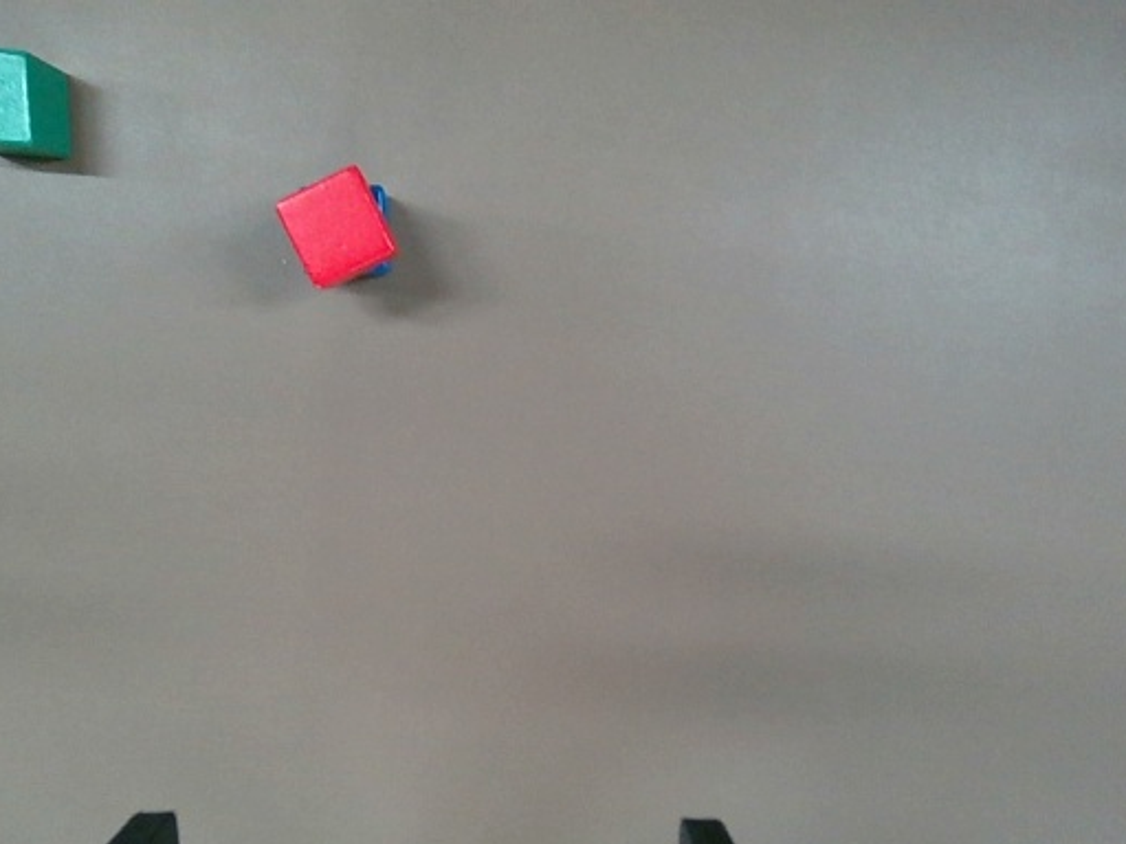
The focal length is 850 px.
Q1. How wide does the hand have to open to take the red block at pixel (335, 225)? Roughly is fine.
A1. 0.05 m or so.

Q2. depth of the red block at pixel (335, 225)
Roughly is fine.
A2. Close to 0.45 m.

